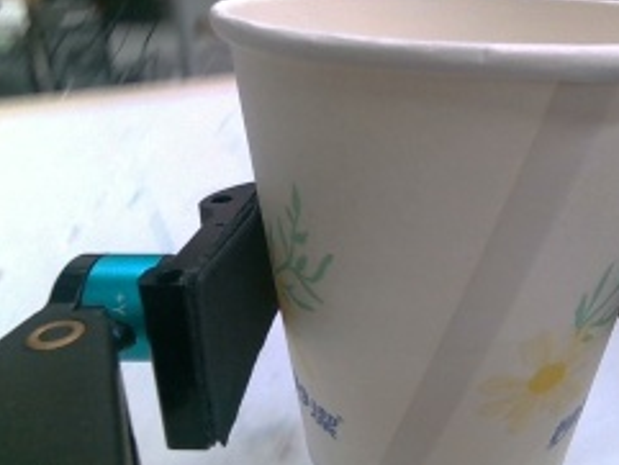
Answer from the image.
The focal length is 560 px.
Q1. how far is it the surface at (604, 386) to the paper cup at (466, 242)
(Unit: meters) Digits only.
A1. 0.151

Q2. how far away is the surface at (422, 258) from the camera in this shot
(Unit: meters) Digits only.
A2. 0.065

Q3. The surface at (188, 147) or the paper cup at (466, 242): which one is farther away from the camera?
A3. surface at (188, 147)

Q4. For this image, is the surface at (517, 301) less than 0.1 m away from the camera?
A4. Yes

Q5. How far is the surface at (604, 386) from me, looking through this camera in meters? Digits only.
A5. 0.178

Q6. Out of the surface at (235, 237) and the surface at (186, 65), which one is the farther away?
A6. surface at (186, 65)

